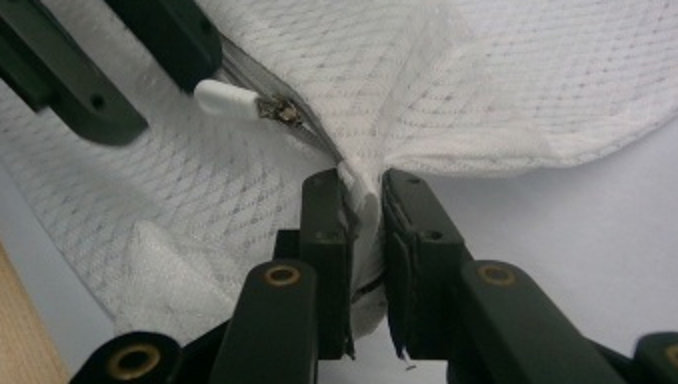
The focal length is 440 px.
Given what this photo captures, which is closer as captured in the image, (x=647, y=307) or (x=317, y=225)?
(x=317, y=225)

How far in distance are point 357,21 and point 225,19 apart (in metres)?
0.045

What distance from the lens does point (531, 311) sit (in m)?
0.063

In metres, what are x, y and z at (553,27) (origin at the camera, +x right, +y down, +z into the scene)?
(0.098, -0.076, 0.200)

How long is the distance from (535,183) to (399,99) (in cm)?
7.5

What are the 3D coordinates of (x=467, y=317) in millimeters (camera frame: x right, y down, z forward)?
(19, 19, 67)

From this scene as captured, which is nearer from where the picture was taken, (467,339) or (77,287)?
(467,339)

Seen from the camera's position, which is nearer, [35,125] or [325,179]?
[325,179]

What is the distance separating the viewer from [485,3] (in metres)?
0.204

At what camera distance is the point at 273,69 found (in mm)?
118

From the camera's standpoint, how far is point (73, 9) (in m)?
0.184

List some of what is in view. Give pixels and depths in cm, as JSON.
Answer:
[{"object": "metal slider", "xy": [283, 111], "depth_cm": 11.4}]

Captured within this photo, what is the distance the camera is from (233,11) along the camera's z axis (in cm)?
14.7

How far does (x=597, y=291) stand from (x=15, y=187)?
22.0 centimetres

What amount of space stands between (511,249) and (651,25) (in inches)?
5.13

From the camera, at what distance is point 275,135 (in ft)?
0.448

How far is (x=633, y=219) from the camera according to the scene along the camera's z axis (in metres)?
0.165

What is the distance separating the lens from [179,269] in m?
0.135
